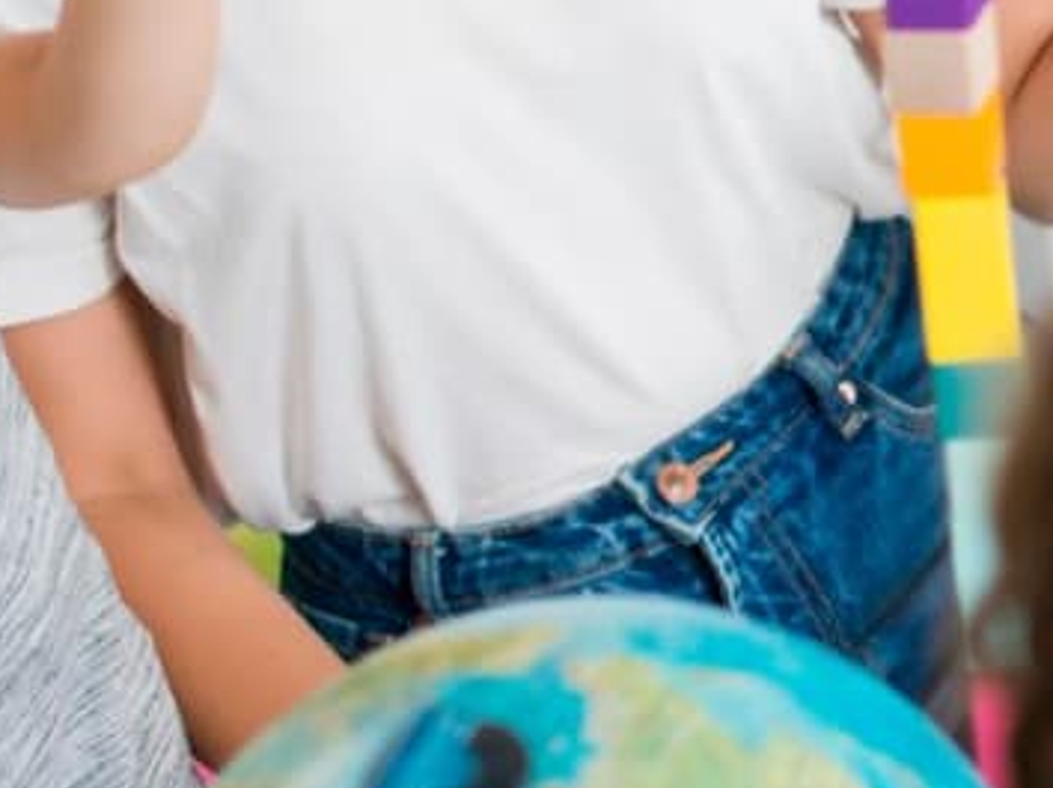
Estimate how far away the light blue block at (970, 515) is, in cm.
167.8
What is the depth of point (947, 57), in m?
1.616
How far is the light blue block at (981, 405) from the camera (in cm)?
166.7
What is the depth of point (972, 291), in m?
1.630
